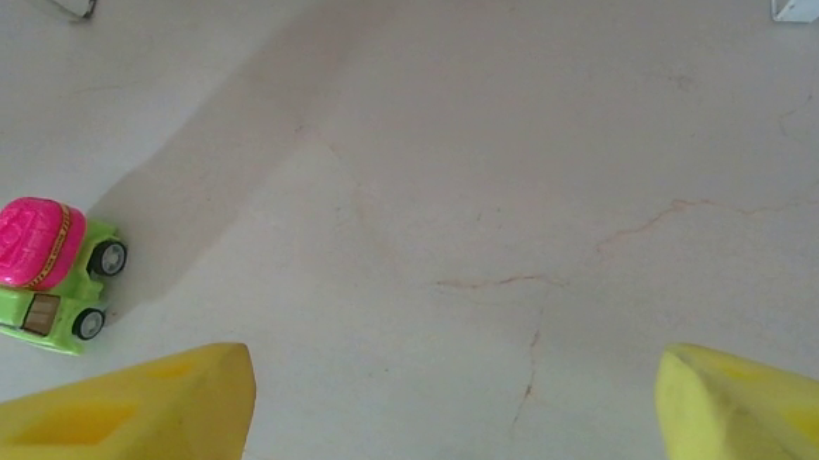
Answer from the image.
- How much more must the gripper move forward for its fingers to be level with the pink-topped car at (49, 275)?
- 7.6 centimetres
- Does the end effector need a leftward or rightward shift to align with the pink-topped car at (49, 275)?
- left
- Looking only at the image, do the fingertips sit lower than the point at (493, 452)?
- no
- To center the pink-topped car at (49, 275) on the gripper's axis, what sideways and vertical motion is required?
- left by 13.3 centimetres, down by 3.8 centimetres
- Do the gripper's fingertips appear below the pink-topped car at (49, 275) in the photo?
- yes
